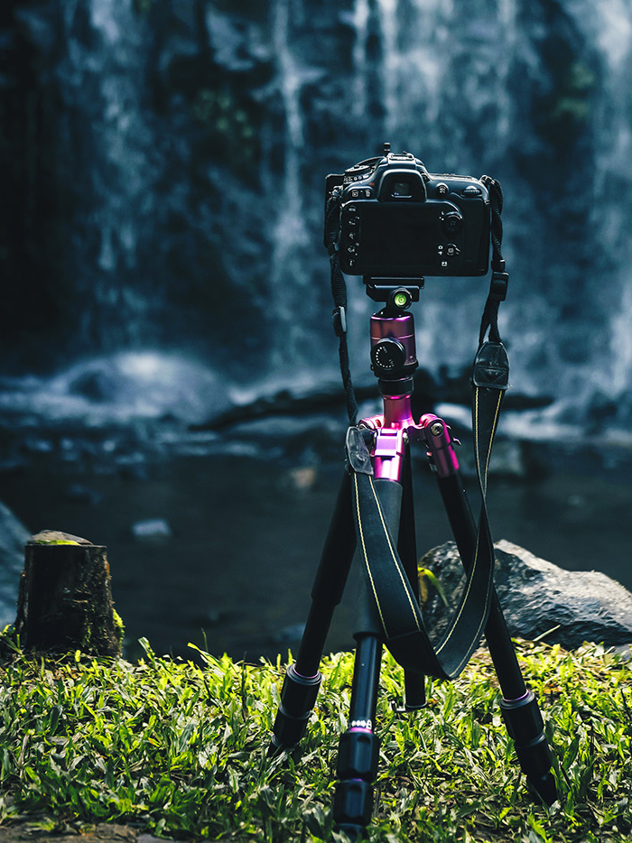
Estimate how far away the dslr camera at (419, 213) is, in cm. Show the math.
Edge pixels: (329, 193), (490, 193)
True size ~ 37.5 cm
Apparent size = 490 - 329 = 161 px
Focal length ~ 870 px
Distance from the camera = focal length * true size / apparent size = 870 * 37.5 / 161 = 202.6 cm
